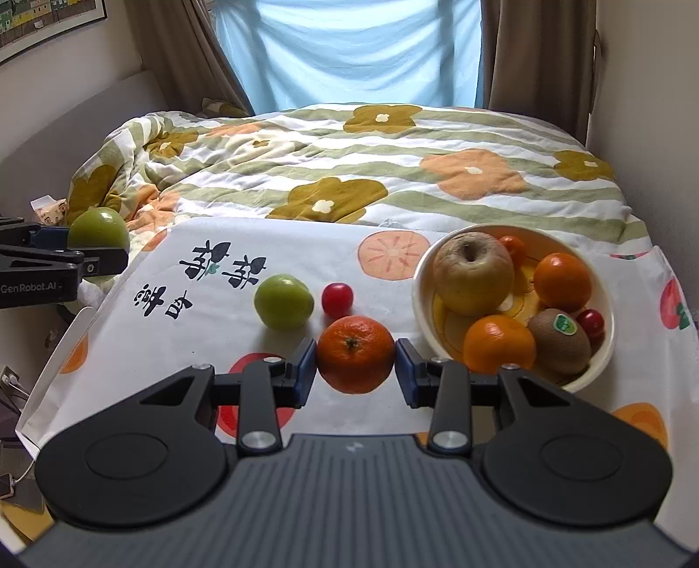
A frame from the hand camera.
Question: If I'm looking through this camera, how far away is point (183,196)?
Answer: 93.8 cm, roughly.

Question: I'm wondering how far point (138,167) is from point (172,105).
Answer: Straight line: 80.3 cm.

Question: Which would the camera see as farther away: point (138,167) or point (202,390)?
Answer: That's point (138,167).

